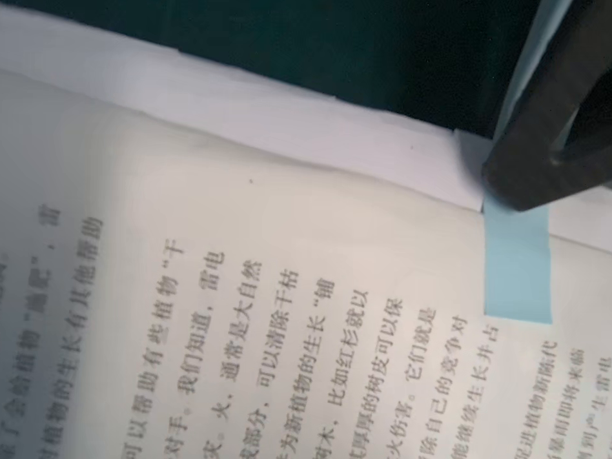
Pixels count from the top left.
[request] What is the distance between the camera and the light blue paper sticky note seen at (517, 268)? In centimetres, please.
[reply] 10.5 cm
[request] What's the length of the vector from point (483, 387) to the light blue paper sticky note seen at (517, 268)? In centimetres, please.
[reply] 2.9 cm
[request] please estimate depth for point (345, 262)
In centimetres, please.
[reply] 10.0 cm
